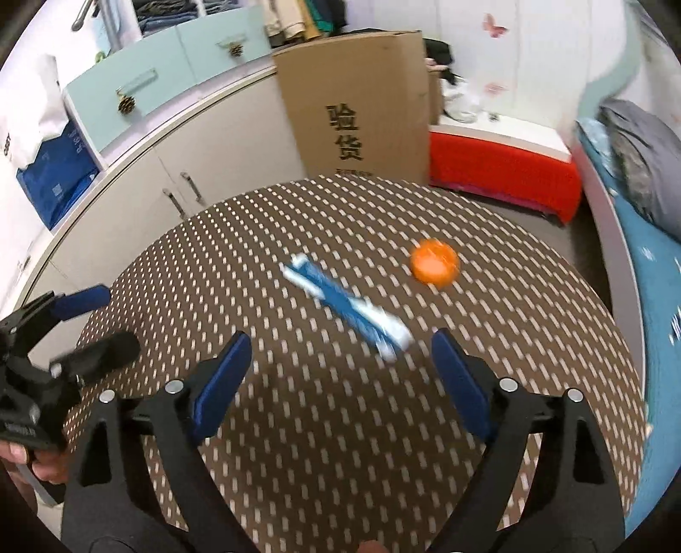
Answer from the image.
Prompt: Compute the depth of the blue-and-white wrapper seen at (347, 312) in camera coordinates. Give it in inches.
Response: Approx. 6.3 inches.

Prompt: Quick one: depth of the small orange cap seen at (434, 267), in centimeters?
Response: Approx. 16.3 centimeters.

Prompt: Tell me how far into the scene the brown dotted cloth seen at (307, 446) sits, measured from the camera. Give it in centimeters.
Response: Approx. 11.5 centimeters.

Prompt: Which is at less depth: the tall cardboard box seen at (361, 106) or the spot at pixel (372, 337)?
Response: The spot at pixel (372, 337).

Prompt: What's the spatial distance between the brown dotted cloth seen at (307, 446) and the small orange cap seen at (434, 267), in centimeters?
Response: Approx. 13.3 centimeters.

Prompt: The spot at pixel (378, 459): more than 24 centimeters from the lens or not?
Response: No.

